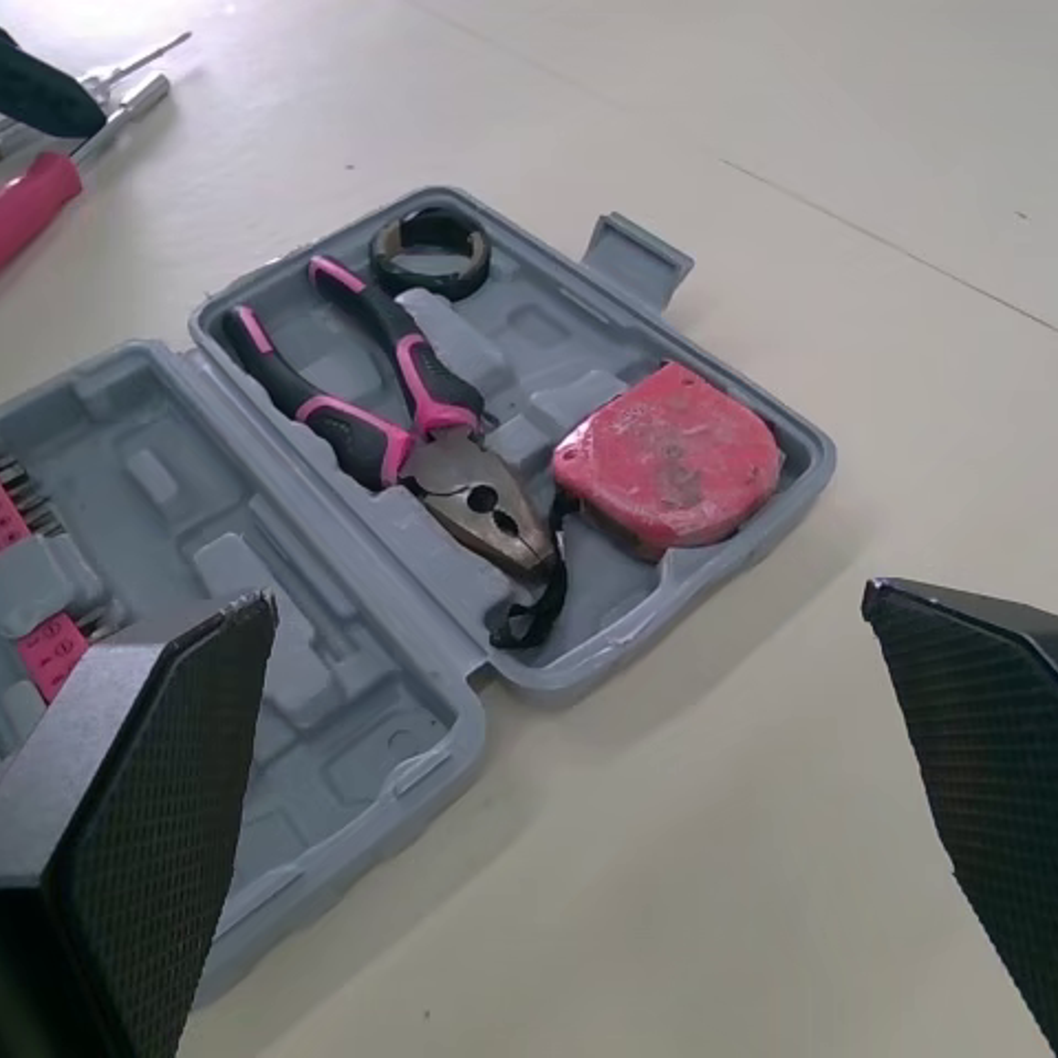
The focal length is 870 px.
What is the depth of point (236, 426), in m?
0.274
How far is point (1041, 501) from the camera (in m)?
0.262
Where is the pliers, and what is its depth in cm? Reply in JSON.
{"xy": [468, 486], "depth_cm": 25.6}
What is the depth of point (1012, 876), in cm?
7.6
